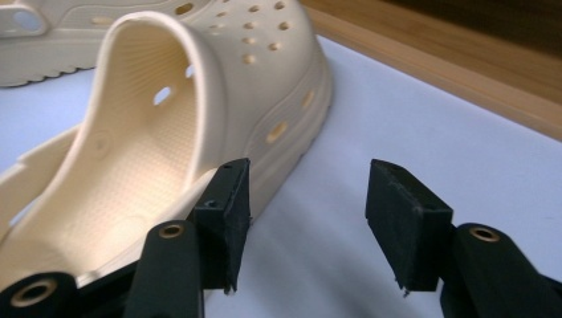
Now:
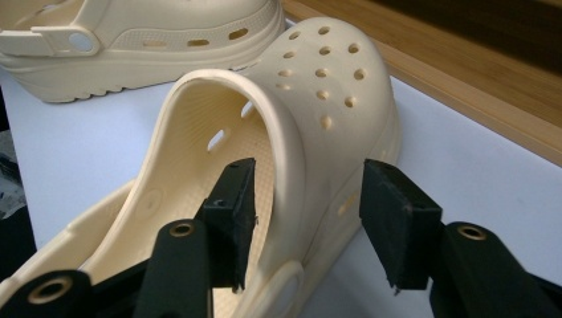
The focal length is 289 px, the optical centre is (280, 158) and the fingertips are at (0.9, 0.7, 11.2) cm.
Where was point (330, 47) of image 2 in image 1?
[259, 5]
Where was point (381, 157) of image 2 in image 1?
[308, 96]
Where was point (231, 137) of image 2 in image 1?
[177, 95]
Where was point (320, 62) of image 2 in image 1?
[248, 18]
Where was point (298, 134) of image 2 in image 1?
[219, 67]
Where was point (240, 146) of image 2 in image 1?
[187, 102]
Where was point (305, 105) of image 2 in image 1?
[229, 46]
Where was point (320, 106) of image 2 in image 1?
[244, 48]
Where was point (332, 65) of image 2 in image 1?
[259, 19]
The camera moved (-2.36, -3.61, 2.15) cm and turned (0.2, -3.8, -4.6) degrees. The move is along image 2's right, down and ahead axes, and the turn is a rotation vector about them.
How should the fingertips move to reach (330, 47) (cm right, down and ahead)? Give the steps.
In image 1: (259, 5)
Lens distortion: small
Without the rotation = (259, 5) rotated by (-0.2, 3.8, 4.6) degrees = (290, 6)
Shift in y = 6 - 47 = -41 px
Pixels from centre = 6 - 158 = -152 px
Depth = (focal length × move down - pixels from centre × move ahead) / shift = (289 × (-3.61) - (-152) × 2.15) / (-41) = (-1043.29 - (-326.8)) / (-41) = -716.49 / (-41) = 17.5 cm
Right of the camera = (x - centre x) × depth / focal length = (330 - 280) × 17.5 / 289 = 3.0 cm
Down from the camera = (y - centre y) × depth / focal length = (47 - 158) × 17.5 / 289 = -6.7 cm
From the fingertips = (right, down, depth) - fingertips = (3.0, -6.7, 17.5) - (0.9, 0.7, 11.2) = (2.1, -7.4, 6.3) cm
Would the fingertips close on that exact spot? no
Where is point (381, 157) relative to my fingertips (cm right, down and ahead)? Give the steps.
In image 1: (308, 96)
Lens distortion: small
Without the rotation = (308, 96) rotated by (-0.2, 3.8, 4.6) degrees = (332, 100)
Shift in y = 100 - 157 = -57 px
Pixels from centre = 100 - 158 = -58 px
Depth = (focal length × move down - pixels from centre × move ahead) / shift = (289 × (-3.61) - (-58) × 2.15) / (-57) = (-1043.29 - (-124.7)) / (-57) = -918.59 / (-57) = 16.1 cm
Right of the camera = (x - centre x) × depth / focal length = (381 - 280) × 16.1 / 289 = 5.6 cm
Down from the camera = (y - centre y) × depth / focal length = (157 - 158) × 16.1 / 289 = -0.1 cm
From the fingertips = (right, down, depth) - fingertips = (5.6, -0.1, 16.1) - (0.9, 0.7, 11.2) = (4.7, -0.8, 4.9) cm
Would the fingertips close on that exact spot? no
